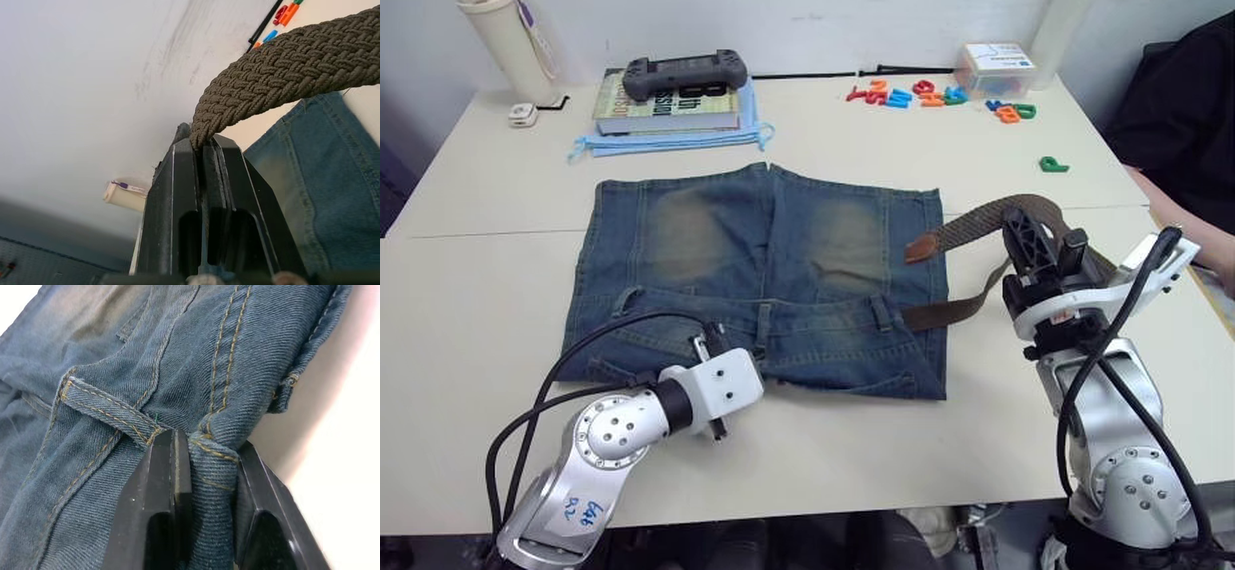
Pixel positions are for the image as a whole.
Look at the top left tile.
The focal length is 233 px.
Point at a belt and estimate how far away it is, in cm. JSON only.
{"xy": [279, 66], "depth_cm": 7.1}
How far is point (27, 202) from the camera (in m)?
0.93
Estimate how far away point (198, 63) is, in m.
0.64
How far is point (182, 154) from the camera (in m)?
0.07
